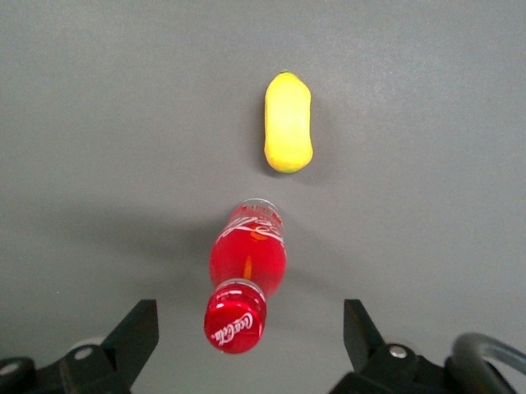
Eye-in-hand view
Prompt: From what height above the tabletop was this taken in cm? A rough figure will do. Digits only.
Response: 31

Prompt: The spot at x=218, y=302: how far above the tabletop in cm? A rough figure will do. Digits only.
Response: 18

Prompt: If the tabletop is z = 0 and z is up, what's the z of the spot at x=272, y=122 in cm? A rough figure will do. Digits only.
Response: 5

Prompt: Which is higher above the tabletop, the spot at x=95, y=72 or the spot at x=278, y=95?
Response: spot at x=278, y=95

